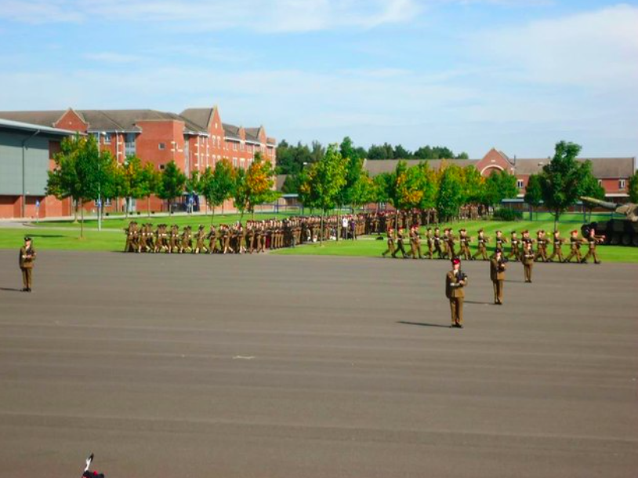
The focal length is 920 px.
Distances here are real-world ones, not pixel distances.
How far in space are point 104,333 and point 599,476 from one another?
12.1 metres

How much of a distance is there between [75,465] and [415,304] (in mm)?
16089

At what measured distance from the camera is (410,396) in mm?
13602

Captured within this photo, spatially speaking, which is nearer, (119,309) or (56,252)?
(119,309)

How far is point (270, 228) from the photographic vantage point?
52719mm

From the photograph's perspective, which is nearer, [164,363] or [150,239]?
[164,363]

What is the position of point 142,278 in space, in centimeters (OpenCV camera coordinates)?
(-626, 139, 3262)

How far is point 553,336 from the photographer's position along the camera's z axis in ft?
64.4

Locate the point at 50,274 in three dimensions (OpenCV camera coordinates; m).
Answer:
(-9.89, 1.30, 33.94)

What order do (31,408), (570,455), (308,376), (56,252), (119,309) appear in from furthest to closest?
(56,252)
(119,309)
(308,376)
(31,408)
(570,455)

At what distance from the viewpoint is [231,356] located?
16.8 meters

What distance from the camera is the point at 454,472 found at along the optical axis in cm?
1002

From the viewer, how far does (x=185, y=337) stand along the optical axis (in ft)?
62.3

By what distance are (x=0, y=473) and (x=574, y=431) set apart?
6.92 metres

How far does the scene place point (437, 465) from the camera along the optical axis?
33.7ft

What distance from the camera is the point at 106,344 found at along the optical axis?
59.0 ft

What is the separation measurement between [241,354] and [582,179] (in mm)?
47011

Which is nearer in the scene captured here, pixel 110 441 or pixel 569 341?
pixel 110 441

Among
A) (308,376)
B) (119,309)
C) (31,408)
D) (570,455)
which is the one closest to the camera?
(570,455)

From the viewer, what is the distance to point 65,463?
33.6 feet

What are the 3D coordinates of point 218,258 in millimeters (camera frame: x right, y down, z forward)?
(-4897, 953, 44812)

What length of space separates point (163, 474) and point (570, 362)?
9083mm

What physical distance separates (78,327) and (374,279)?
14.7 meters
